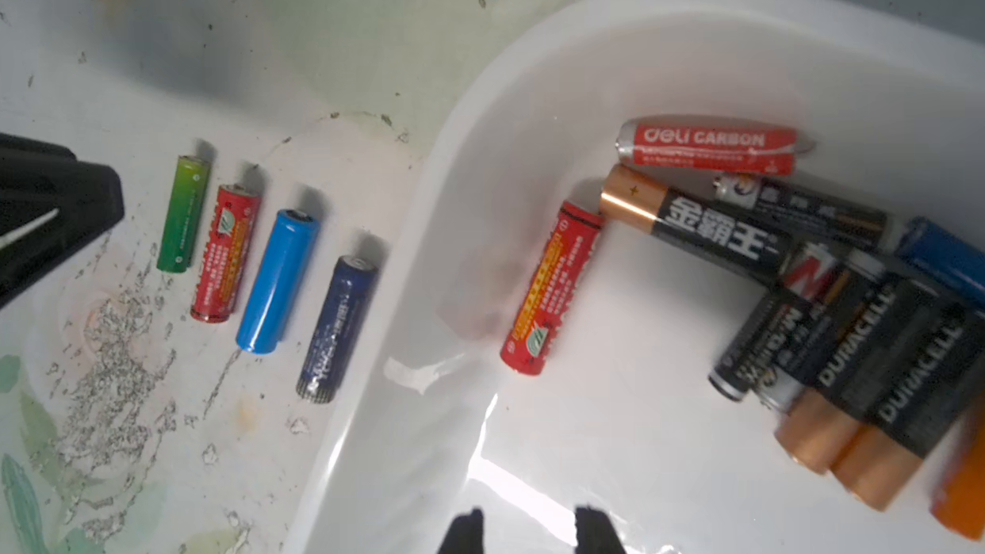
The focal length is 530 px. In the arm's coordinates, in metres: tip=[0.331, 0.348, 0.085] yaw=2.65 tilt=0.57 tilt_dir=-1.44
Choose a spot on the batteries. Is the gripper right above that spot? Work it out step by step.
Batteries: pixel (900, 330)
Going straight down, the gripper lands at: (592, 408)
Gap right in the image ≈ 0.073 m
Gap up in the image ≈ 0.028 m
Image right, in the arm's axes = (cos(yaw), sin(yaw)) = (cos(2.65), sin(2.65)) = (-0.882, 0.472)
Image up, in the arm's axes = (-sin(yaw), cos(yaw)) = (-0.472, -0.882)
Move = gap right * image right + gap up * image up = 0.073 * (-0.882, 0.472) + 0.028 * (-0.472, -0.882) = (-0.078, 0.010) m
New position = tip + move = (0.331, 0.348) + (-0.078, 0.010) = (0.253, 0.358) m
Length of the move = sqrt((-0.078)^2 + 0.010^2) = 0.079 m
Lined up (within 0.02 m)? 0.079 >= 0.02, so no
